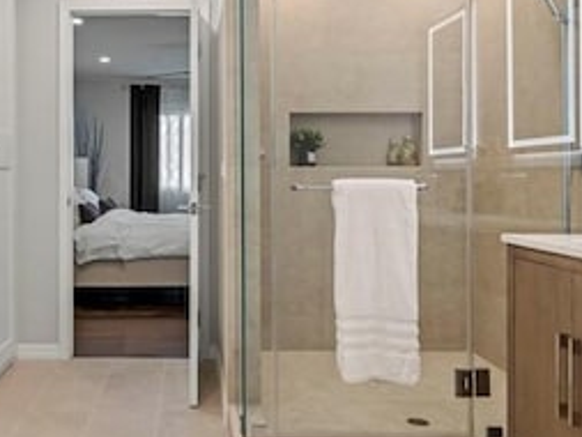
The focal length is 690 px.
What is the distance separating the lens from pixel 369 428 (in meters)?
2.73

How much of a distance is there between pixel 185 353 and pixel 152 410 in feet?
3.71

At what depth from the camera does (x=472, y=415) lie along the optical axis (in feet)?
9.13

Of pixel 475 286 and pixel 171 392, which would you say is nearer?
pixel 475 286

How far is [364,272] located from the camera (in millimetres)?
2808

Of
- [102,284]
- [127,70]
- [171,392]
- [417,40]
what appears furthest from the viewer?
[127,70]

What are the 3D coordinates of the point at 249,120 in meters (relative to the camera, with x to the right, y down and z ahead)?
(-0.17, -0.39, 2.73)

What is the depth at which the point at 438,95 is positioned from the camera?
2.83 meters

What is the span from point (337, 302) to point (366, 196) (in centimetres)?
43

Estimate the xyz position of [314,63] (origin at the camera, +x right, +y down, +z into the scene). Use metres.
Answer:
(0.08, -0.62, 2.76)

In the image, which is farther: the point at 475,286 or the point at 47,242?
the point at 47,242

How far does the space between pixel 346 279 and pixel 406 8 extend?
109cm

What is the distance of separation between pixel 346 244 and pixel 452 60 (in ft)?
2.74

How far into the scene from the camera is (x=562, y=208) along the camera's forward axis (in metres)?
2.94

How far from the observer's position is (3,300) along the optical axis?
3683 mm

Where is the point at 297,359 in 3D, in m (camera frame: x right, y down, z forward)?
(0.01, 0.55, 2.80)

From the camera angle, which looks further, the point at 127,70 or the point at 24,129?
the point at 127,70

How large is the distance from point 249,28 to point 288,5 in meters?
0.18

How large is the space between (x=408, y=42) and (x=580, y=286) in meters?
1.18

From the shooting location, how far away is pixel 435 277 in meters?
2.86

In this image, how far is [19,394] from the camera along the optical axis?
3.36 m

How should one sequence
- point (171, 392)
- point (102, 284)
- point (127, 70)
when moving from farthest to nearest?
point (127, 70) > point (102, 284) > point (171, 392)

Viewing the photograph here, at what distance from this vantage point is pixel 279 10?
274 cm
